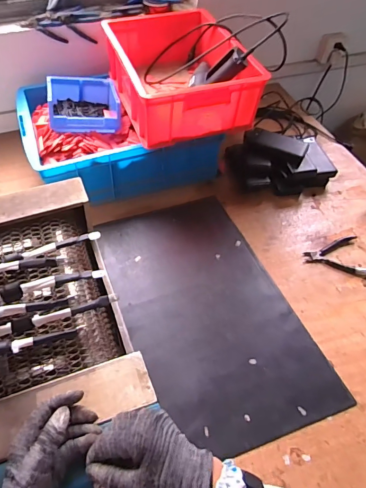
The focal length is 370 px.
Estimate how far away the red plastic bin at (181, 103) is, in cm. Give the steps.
Opposite edges: (121, 102), (271, 74)
Physical span ≈ 39.9 cm
Span in pixels = √((271 − 121)² + (102 − 74)²) = 153 px
Distance = focal length × physical span / span in pixels = 370 × 39.9 / 153 = 96.5 cm
